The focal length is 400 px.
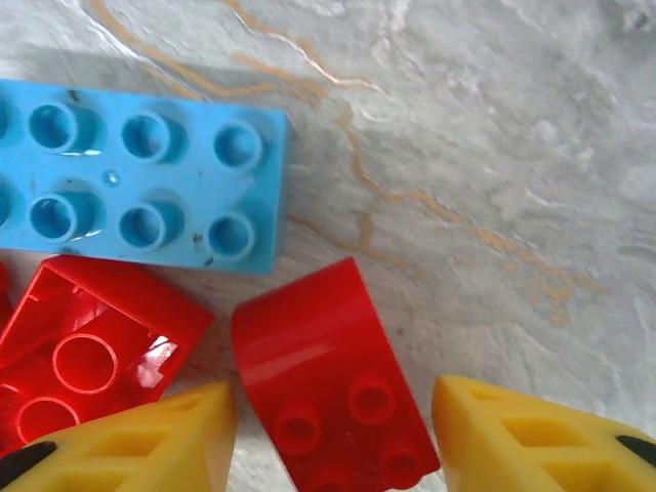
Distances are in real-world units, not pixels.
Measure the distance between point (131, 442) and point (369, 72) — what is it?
0.292 ft

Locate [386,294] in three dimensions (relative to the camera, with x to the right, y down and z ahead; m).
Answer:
(0.014, 0.012, 0.099)

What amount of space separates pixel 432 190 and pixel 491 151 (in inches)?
0.65

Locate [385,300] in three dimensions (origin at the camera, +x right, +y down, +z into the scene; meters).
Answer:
(0.014, 0.013, 0.099)

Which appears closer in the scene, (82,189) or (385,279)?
(82,189)

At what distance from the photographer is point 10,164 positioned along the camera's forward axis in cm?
7.4

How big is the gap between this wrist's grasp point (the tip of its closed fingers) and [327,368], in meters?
0.016

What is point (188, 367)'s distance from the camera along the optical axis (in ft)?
0.333

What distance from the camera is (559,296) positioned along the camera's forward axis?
99mm

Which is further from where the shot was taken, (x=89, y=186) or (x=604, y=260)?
(x=604, y=260)

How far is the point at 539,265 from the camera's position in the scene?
0.098 metres

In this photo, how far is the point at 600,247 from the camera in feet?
0.320

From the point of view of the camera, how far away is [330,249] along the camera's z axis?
97 mm

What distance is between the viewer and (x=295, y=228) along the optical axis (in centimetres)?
9.6

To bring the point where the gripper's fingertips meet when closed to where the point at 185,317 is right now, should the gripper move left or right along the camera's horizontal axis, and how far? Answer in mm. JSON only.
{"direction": "left", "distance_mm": 34}

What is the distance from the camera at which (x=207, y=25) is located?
0.088 meters

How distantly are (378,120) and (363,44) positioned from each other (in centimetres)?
1.7

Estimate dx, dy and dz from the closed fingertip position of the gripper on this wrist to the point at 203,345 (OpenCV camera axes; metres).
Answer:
(-0.033, -0.010, 0.007)

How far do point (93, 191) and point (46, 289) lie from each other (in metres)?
0.023

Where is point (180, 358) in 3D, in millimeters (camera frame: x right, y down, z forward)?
(-30, 23, 82)

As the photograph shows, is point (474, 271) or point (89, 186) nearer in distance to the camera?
point (89, 186)

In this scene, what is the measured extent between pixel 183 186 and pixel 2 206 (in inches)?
1.32

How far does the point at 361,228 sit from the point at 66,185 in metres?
0.061

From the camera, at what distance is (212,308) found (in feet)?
0.325
